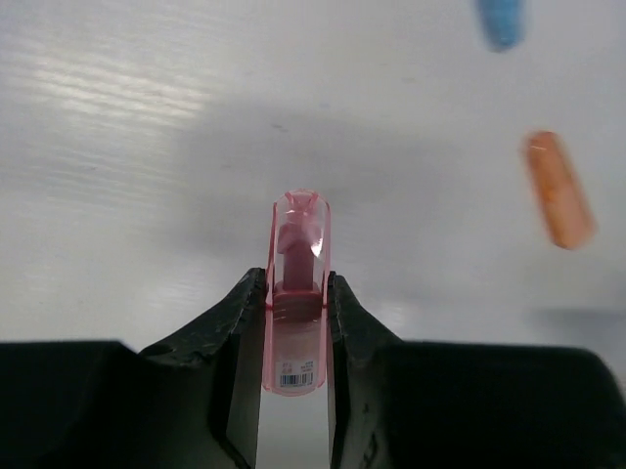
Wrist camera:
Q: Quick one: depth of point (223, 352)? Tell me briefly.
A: Seen from the camera, point (223, 352) lies at a depth of 74 millimeters.
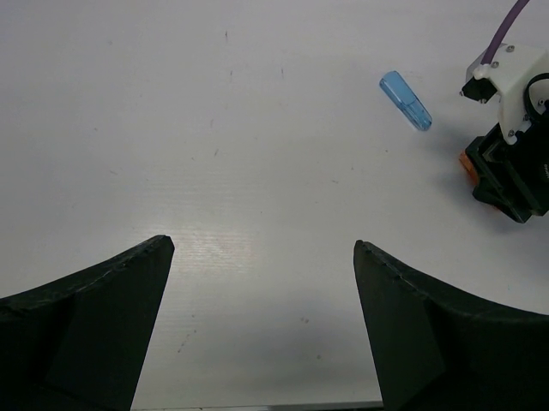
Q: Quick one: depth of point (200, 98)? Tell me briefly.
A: Seen from the camera, point (200, 98) lies at a depth of 403 millimeters.
